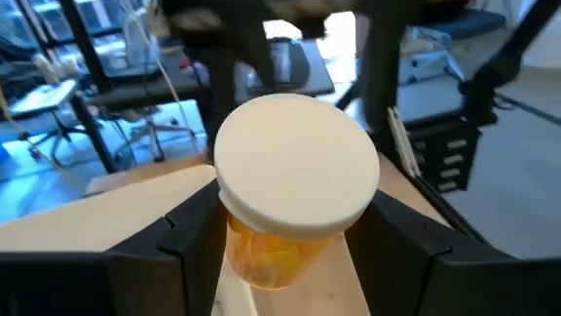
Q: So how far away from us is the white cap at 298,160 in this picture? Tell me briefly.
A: 0.097 m.
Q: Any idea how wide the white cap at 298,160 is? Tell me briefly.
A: 0.050 m
